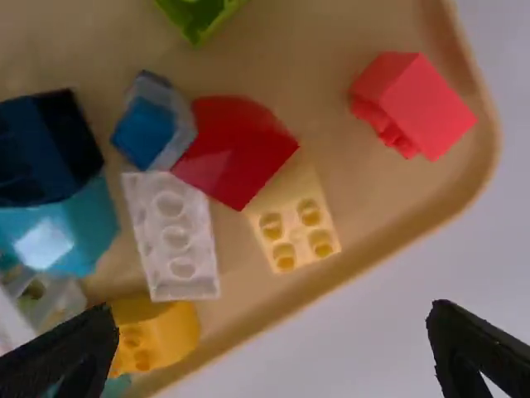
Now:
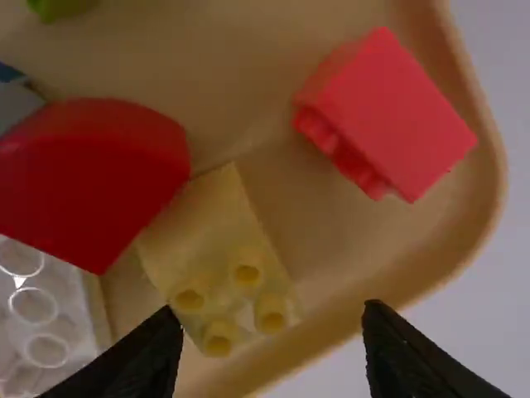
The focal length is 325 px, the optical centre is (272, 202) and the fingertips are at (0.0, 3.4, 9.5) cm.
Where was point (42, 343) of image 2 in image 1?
[180, 263]
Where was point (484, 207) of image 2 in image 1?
[483, 165]
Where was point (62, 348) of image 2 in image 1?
[192, 266]
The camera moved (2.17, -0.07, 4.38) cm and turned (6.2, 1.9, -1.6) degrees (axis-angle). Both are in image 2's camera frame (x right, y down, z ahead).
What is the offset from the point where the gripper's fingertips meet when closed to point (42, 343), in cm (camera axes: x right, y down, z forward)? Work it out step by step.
In image 1: (180, 263)
Lens distortion: small
Corrected for the turn = (180, 263) rotated by (-6.2, -1.9, 1.6) degrees = (163, 298)
Parallax in x = 163 − 42 = 121 px
Pixels from centre = 163 − 272 = -109 px
Depth = (focal length × move right − pixels from centre × move ahead) ÷ parallax = (325 × 2.17 − (-109) × 4.38) ÷ 121 = (705.25 − (-477.42)) ÷ 121 = 1182.67 ÷ 121 = 9.8 cm
Right of the camera = (x − centre x) × depth ÷ focal length = (42 − 272) × 9.8 ÷ 325 = -6.9 cm
Down from the camera = (y − centre y) × depth ÷ focal length = (343 − 202) × 9.8 ÷ 325 = 4.3 cm
From the fingertips = (right, down, depth) − fingertips = (-6.9, 4.3, 9.8) − (0.0, 3.4, 9.5) = (-6.9, 0.9, 0.3) cm
If I closed now, would that point be between the fingertips? no
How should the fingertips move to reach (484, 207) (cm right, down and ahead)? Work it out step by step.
In image 1: (483, 165)
Lens distortion: small, but the shift is too small to rely on once the turn is undone
Depth by eye ≈ 10.4 cm
Right of the camera = (x − centre x) × depth ÷ focal length = (484 − 272) × 10.4 ÷ 325 = 6.8 cm
Down from the camera = (y − centre y) × depth ÷ focal length = (207 − 202) × 10.4 ÷ 325 = 0.2 cm
From the fingertips = (right, down, depth) − fingertips = (6.8, 0.2, 10.4) − (0.0, 3.4, 9.5) = (6.8, -3.2, 0.9) cm
If I closed now, would that point be between the fingertips? no
